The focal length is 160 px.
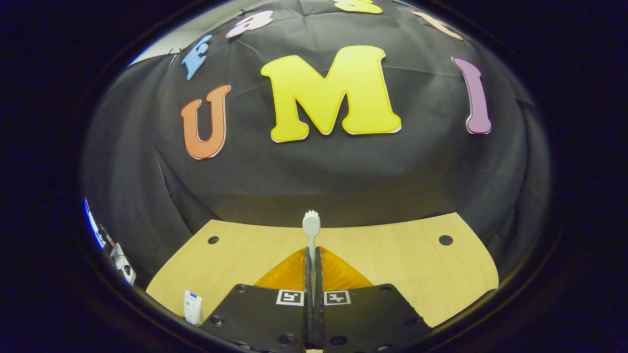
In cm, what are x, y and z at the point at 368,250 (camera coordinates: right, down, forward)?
(15.3, 18.1, 39.4)

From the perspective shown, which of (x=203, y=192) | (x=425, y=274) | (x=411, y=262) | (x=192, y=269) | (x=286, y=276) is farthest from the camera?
(x=203, y=192)

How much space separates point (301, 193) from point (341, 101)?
29.8 cm

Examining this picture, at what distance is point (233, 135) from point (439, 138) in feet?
1.889

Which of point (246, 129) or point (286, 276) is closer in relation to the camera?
point (286, 276)

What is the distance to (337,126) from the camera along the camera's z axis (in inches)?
13.98

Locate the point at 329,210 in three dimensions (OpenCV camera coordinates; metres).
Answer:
(0.053, 0.064, 0.483)

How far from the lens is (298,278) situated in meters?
0.094

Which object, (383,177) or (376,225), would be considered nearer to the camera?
(383,177)

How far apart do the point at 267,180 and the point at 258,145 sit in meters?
0.119

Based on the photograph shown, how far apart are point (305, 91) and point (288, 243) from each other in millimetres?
490

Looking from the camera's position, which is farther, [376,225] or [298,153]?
[376,225]

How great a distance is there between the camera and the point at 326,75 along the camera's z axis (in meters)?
0.295

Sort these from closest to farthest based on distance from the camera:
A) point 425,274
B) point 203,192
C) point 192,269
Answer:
point 425,274 → point 192,269 → point 203,192

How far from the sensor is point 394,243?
1.293 ft

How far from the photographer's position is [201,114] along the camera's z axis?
1.353 feet

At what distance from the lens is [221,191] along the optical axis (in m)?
0.516

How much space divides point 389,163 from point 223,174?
50.1cm

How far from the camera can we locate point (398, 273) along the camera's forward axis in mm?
294

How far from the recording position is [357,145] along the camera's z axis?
0.365 m

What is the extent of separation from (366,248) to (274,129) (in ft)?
1.446

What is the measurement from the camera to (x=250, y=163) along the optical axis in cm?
44.5

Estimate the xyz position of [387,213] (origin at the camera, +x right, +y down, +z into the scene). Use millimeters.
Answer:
(236, 76, 460)
